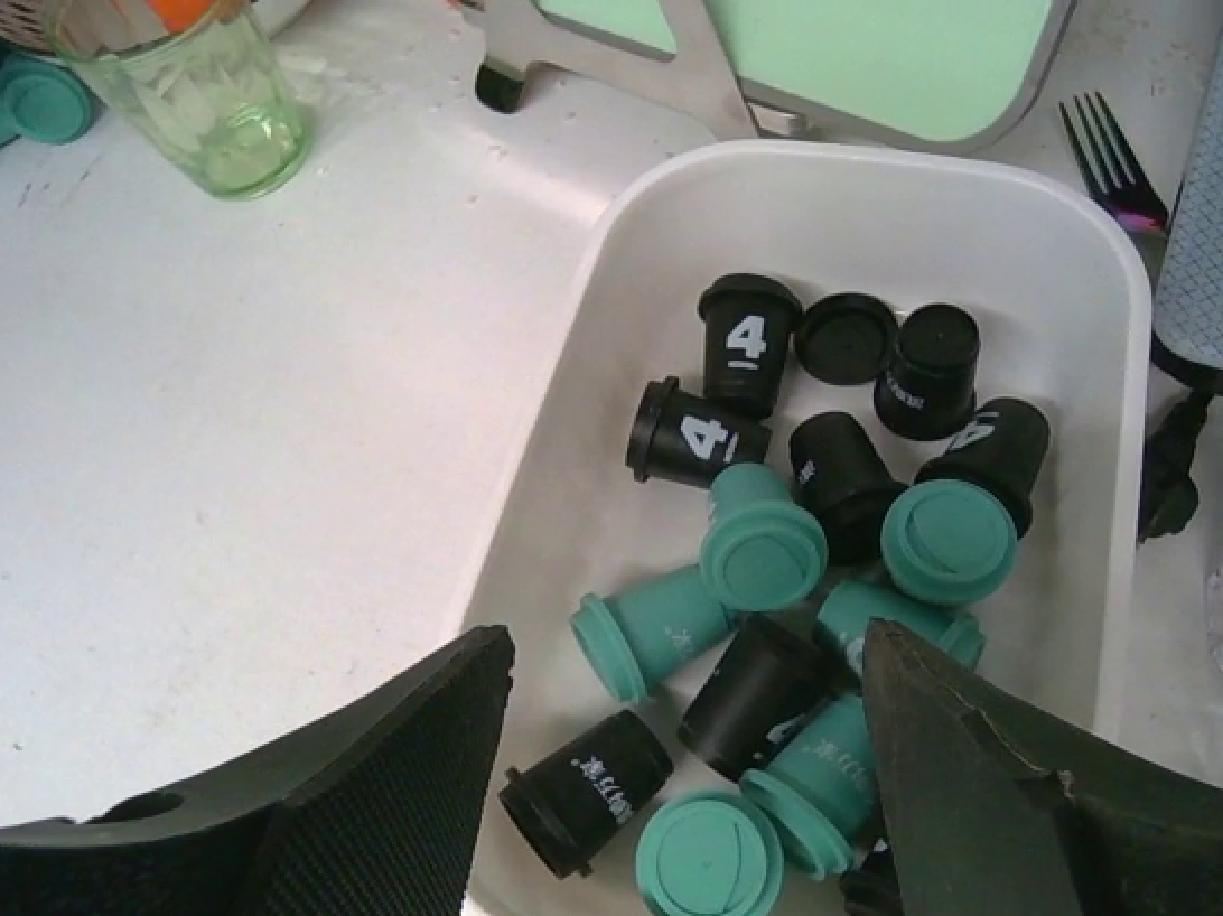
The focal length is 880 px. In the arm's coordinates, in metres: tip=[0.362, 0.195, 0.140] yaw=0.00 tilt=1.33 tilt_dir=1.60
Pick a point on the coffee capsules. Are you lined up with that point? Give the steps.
Coffee capsules: pixel (764, 543)
Spot straight below the gripper: (715, 771)
Error right in the image: about 0.017 m
Error up in the image: about 0.057 m
Image right, in the arm's axes = (cos(yaw), sin(yaw)) = (cos(0.00), sin(0.00)) = (1.000, 0.000)
Image up, in the arm's axes = (-sin(yaw), cos(yaw)) = (0.000, 1.000)
Move = error right * image right + error up * image up = 0.017 * (1.000, 0.000) + 0.057 * (0.000, 1.000) = (0.017, 0.057) m
Goal = tip + move = (0.362, 0.195) + (0.017, 0.057) = (0.379, 0.252) m
Distance to move = sqrt(0.017^2 + 0.057^2) = 0.059 m
Lined up (within 0.02 m)? 0.059 >= 0.02, so no
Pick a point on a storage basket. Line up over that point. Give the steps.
Storage basket: pixel (635, 359)
Spot straight below the gripper: (715, 771)
Error right in the image: about -0.025 m
Error up in the image: about 0.139 m
Image right, in the arm's axes = (cos(yaw), sin(yaw)) = (cos(0.00), sin(0.00)) = (1.000, 0.000)
Image up, in the arm's axes = (-sin(yaw), cos(yaw)) = (0.000, 1.000)
Move = error right * image right + error up * image up = -0.025 * (1.000, 0.000) + 0.139 * (0.000, 1.000) = (-0.025, 0.139) m
Goal = tip + move = (0.362, 0.195) + (-0.025, 0.139) = (0.337, 0.334) m
Distance to move = sqrt((-0.025)^2 + 0.139^2) = 0.141 m
Lined up before moving (within 0.02 m)? 0.141 >= 0.02, so no
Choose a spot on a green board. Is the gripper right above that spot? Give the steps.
Green board: pixel (881, 45)
Spot straight below the gripper: (715, 771)
Error right in the image: about 0.062 m
Error up in the image: about 0.212 m
Image right, in the arm's axes = (cos(yaw), sin(yaw)) = (cos(0.00), sin(0.00)) = (1.000, 0.000)
Image up, in the arm's axes = (-sin(yaw), cos(yaw)) = (0.000, 1.000)
Move = error right * image right + error up * image up = 0.062 * (1.000, 0.000) + 0.212 * (0.000, 1.000) = (0.062, 0.212) m
Goal = tip + move = (0.362, 0.195) + (0.062, 0.212) = (0.424, 0.407) m
Distance to move = sqrt(0.062^2 + 0.212^2) = 0.221 m
Lined up (within 0.02 m)? 0.221 >= 0.02, so no
